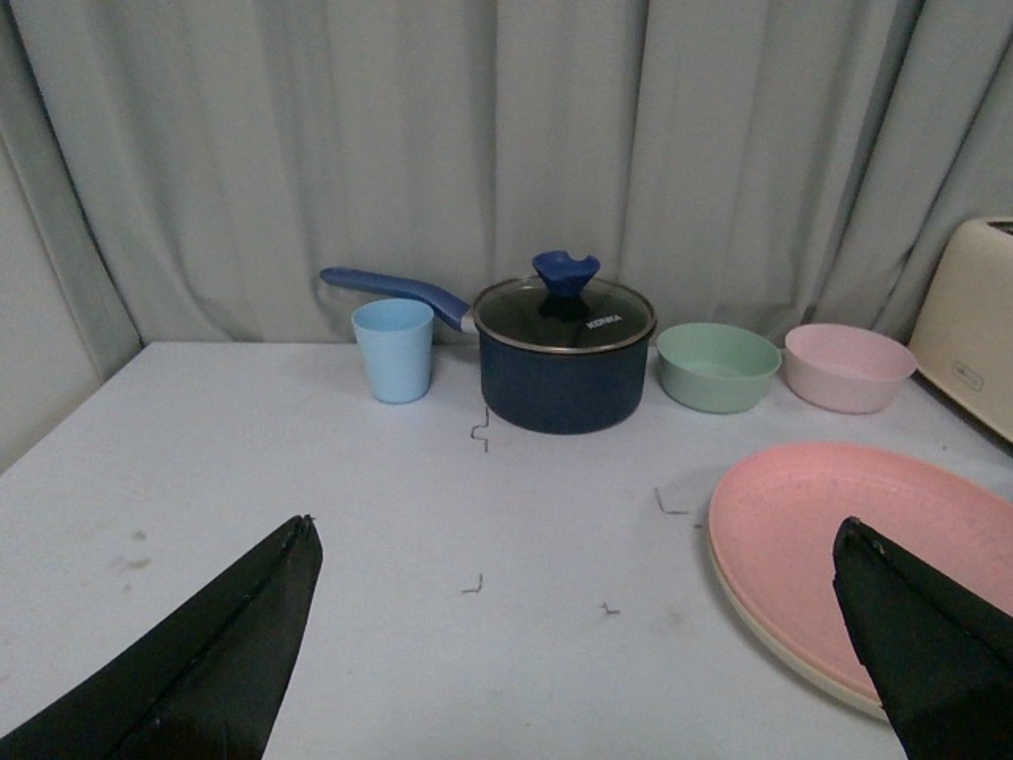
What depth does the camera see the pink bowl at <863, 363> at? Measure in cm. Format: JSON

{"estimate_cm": 64.9}

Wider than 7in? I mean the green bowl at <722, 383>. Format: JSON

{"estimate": false}

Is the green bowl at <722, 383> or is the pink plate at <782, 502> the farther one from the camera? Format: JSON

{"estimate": "green bowl"}

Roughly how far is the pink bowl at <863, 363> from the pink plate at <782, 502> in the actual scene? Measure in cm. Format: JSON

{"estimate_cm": 25.8}

